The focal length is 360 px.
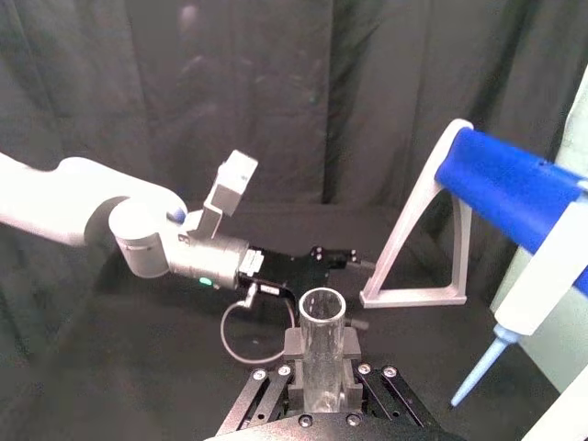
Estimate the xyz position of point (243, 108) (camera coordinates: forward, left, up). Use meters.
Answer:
(0.747, 0.104, 0.233)

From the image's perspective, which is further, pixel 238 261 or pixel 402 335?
pixel 402 335

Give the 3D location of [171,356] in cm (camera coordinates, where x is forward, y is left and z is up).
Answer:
(43.6, 14.8, -16.3)

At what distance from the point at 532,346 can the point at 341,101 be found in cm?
70.5

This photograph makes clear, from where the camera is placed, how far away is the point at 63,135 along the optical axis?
780 mm

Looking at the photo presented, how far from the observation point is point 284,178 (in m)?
0.83

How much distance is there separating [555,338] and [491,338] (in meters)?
0.40

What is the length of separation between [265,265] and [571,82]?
743mm

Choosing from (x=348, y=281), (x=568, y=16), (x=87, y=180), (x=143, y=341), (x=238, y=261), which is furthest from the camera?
(x=568, y=16)

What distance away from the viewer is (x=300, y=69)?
0.71 metres

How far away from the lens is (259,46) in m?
0.69

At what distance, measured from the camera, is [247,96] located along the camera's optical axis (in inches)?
28.88

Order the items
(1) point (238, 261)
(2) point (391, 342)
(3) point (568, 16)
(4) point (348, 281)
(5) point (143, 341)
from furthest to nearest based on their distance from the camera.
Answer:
(3) point (568, 16) > (4) point (348, 281) > (2) point (391, 342) > (5) point (143, 341) > (1) point (238, 261)

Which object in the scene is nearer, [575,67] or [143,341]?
[143,341]

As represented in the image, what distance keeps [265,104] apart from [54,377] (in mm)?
576

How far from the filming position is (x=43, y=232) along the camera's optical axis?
0.41 metres

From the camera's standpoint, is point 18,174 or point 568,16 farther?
point 568,16

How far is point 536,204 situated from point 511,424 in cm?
25.2

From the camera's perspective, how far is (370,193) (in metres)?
0.86

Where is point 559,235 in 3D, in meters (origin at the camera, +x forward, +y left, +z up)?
(0.247, -0.184, -0.010)

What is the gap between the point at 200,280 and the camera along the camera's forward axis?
1.335 feet

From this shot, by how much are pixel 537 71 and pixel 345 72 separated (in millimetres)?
380

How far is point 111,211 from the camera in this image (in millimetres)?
429
